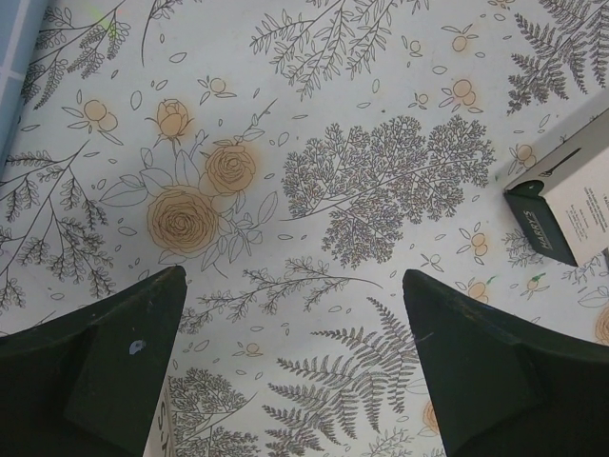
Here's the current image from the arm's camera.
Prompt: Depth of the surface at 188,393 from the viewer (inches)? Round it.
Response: 10

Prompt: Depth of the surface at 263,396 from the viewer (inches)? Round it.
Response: 10

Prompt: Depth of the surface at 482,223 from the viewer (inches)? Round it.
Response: 9

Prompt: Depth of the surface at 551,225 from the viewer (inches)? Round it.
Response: 8

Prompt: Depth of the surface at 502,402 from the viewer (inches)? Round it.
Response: 3

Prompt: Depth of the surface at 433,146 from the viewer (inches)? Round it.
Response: 9

